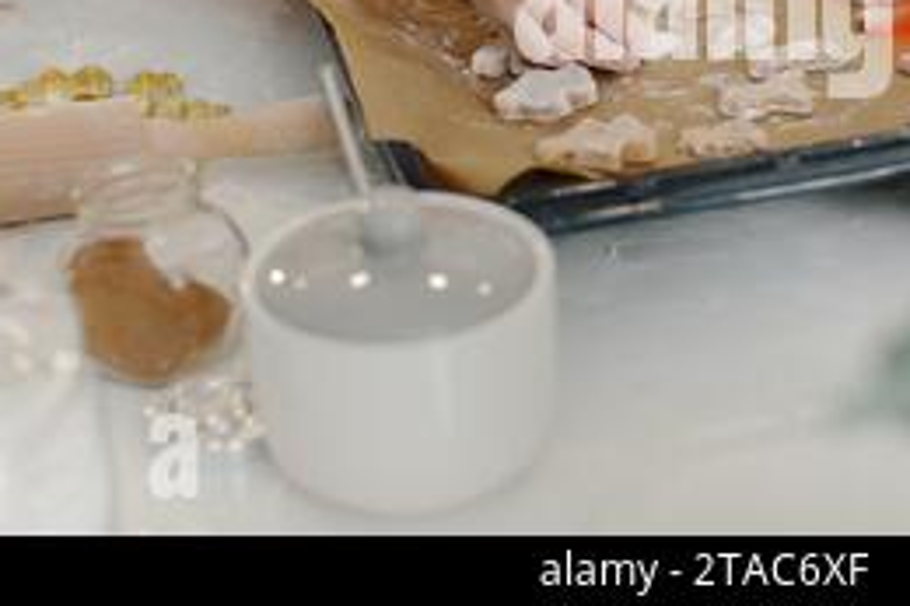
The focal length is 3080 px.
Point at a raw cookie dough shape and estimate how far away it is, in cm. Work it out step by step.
Pixel: (600, 145)
Edge pixels: (537, 155), (656, 141)
Span in pixels = sqrt((656 - 537)**2 + (155 - 141)**2) = 120 px
Actual span ~ 6.0 cm
Distance = focal length * actual span / span in pixels = 3080 * 6.0 / 120 = 154.0 cm
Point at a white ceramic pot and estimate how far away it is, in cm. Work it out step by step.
Pixel: (404, 352)
Edge pixels: (330, 499), (477, 201)
Span in pixels = sqrt((477 - 330)**2 + (499 - 201)**2) = 332 px
Actual span ~ 14.3 cm
Distance = focal length * actual span / span in pixels = 3080 * 14.3 / 332 = 132.7 cm
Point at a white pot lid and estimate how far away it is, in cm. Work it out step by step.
Pixel: (400, 271)
Edge pixels: (253, 281), (537, 257)
Span in pixels = sqrt((537 - 253)**2 + (281 - 257)**2) = 285 px
Actual span ~ 12.4 cm
Distance = focal length * actual span / span in pixels = 3080 * 12.4 / 285 = 134.0 cm
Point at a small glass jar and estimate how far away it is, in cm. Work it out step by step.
Pixel: (155, 274)
Edge pixels: (141, 162), (169, 383)
Span in pixels = sqrt((169 - 141)**2 + (383 - 162)**2) = 223 px
Actual span ~ 10.4 cm
Distance = focal length * actual span / span in pixels = 3080 * 10.4 / 223 = 143.6 cm
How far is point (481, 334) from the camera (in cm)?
130.7
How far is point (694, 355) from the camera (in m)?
1.452
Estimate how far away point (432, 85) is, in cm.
164.1
